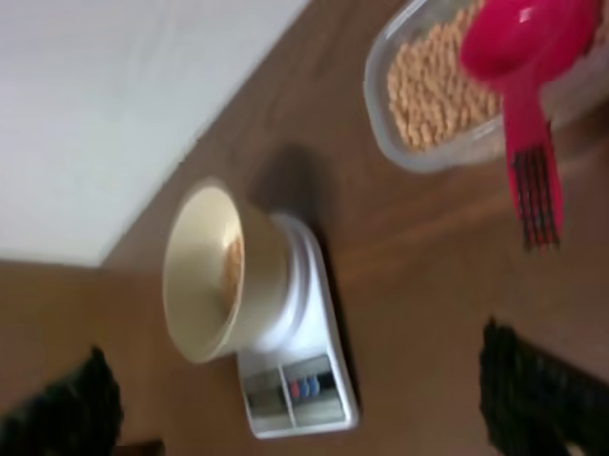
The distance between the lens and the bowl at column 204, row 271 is 471 millimetres.
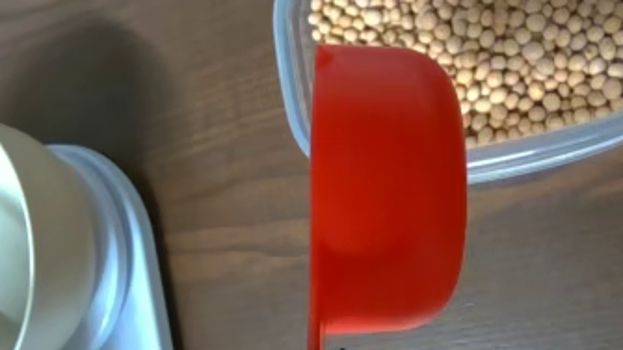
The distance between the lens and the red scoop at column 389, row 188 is 98 millimetres.
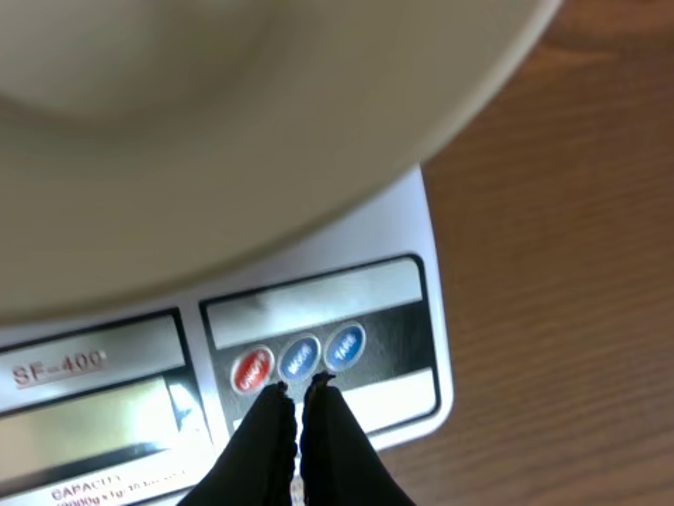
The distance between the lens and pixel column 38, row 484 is 119 millimetres.
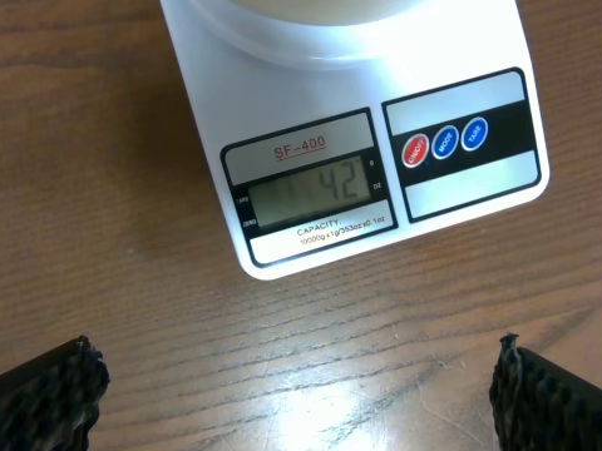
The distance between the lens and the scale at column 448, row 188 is 185 millimetres.
